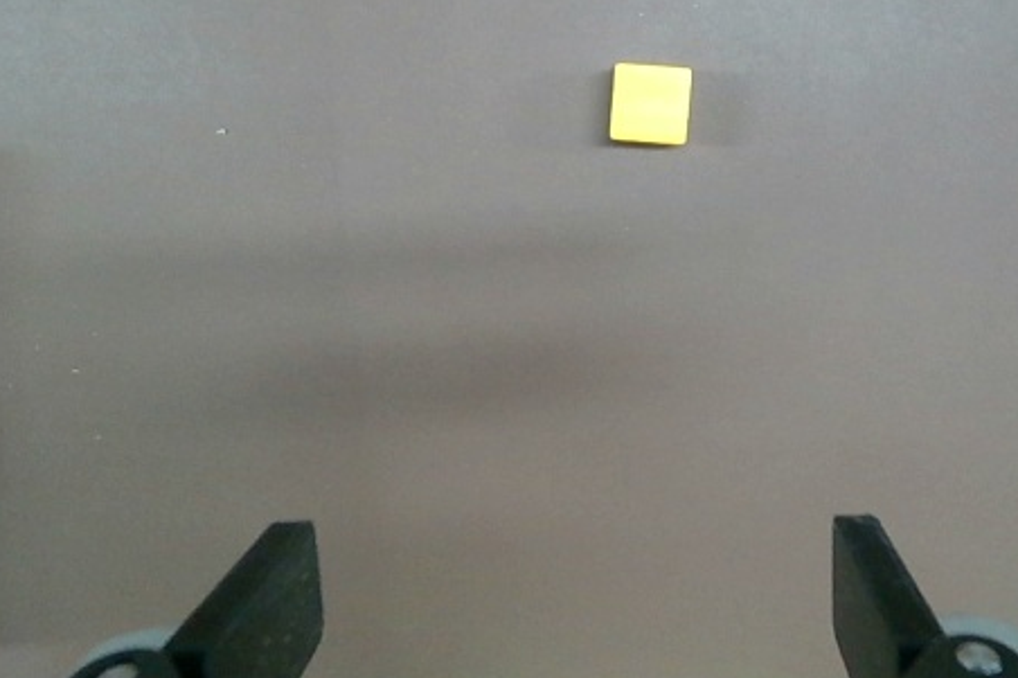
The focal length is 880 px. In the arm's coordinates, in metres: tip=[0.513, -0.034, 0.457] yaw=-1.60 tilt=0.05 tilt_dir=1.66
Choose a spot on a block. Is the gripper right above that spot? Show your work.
Block: pixel (652, 93)
Where the gripper would land: (641, 220)
Error right in the image ≈ 0.008 m
Error up in the image ≈ 0.089 m
Image right, in the arm's axes = (cos(yaw), sin(yaw)) = (cos(-1.60), sin(-1.60)) = (-0.029, -1.000)
Image up, in the arm's axes = (-sin(yaw), cos(yaw)) = (1.000, -0.029)
Move = error right * image right + error up * image up = 0.008 * (-0.029, -1.000) + 0.089 * (1.000, -0.029) = (0.089, -0.011) m
Target = tip + move = (0.513, -0.034) + (0.089, -0.011) = (0.602, -0.045) m
Distance to move = sqrt(0.089^2 + (-0.011)^2) = 0.090 m
Lined up (within 0.02 m)? 0.090 >= 0.02, so no
